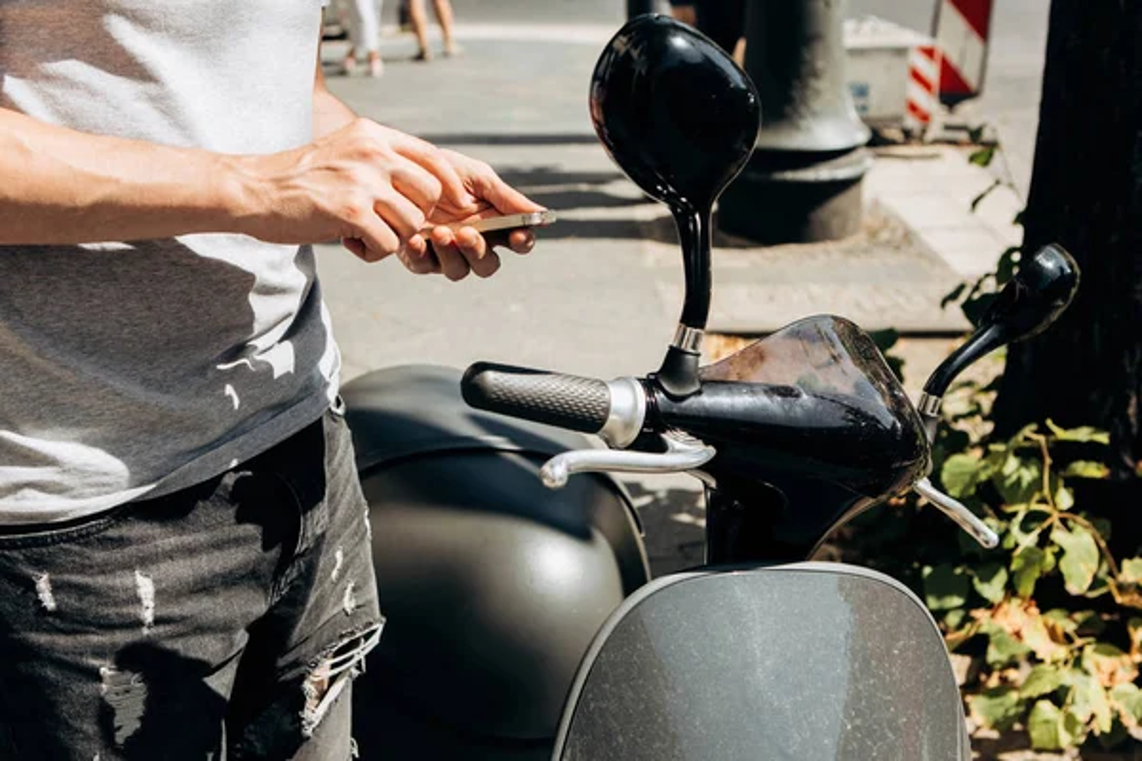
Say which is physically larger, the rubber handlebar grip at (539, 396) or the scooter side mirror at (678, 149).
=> scooter side mirror
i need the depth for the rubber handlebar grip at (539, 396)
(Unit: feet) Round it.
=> 5
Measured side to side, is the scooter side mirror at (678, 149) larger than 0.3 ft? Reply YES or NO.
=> YES
